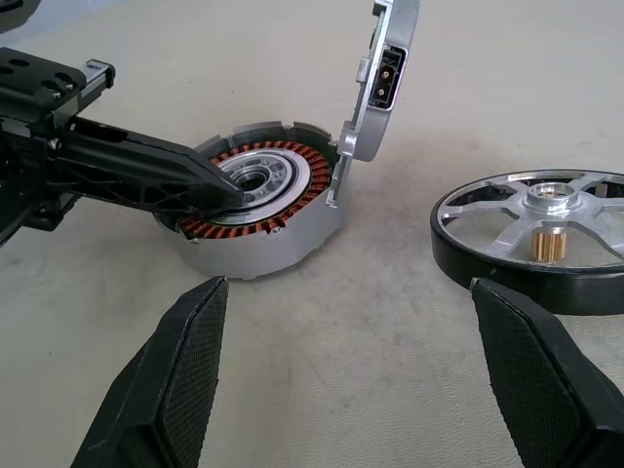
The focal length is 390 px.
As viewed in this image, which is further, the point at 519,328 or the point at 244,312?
the point at 244,312

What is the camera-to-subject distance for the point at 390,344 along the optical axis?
13.4cm

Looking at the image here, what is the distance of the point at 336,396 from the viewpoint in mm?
124

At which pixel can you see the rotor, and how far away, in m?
[546, 239], 0.131 m

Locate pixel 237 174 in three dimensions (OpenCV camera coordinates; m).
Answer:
(-0.033, -0.028, 0.180)

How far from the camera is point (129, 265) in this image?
0.19 m

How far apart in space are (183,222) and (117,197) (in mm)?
27

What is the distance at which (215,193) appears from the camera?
0.505 ft

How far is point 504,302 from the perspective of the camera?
3.39 inches

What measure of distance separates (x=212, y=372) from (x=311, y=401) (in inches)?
1.96

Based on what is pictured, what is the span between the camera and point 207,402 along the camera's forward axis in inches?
3.25

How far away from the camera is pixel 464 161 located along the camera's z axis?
0.20 metres

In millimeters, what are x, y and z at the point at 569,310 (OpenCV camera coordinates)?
(74, 22, 107)

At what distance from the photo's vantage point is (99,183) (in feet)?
0.47

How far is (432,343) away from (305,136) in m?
0.11

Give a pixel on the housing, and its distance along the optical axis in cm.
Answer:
(255, 209), 15.8 cm

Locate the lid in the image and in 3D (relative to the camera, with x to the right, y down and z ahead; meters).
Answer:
(385, 68), at (0.022, -0.048, 0.110)

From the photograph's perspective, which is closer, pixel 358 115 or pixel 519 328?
pixel 519 328

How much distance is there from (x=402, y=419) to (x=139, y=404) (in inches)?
3.27

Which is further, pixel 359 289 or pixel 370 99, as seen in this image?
pixel 359 289
